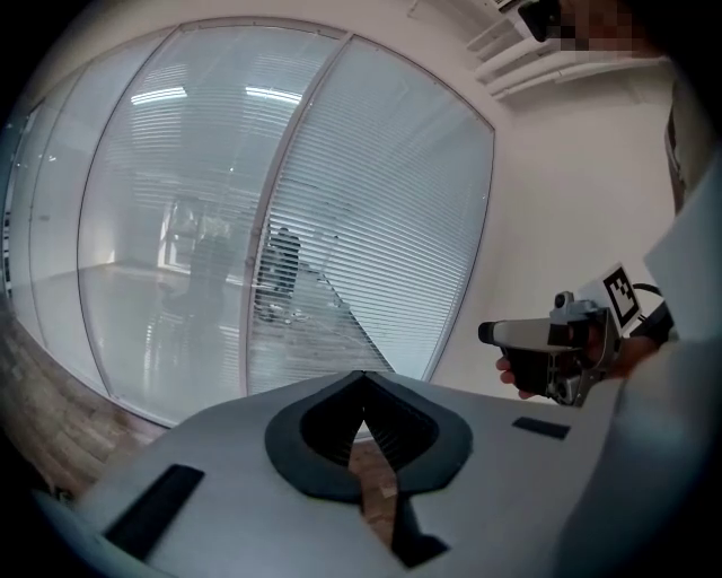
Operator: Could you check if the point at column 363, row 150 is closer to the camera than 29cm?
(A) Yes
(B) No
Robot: (B)
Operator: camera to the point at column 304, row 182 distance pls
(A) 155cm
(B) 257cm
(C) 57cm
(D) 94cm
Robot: (C)
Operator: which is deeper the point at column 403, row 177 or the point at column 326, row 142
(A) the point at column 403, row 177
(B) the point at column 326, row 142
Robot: (A)
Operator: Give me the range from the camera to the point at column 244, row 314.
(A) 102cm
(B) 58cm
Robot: (B)
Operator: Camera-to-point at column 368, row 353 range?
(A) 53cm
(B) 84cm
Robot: (B)
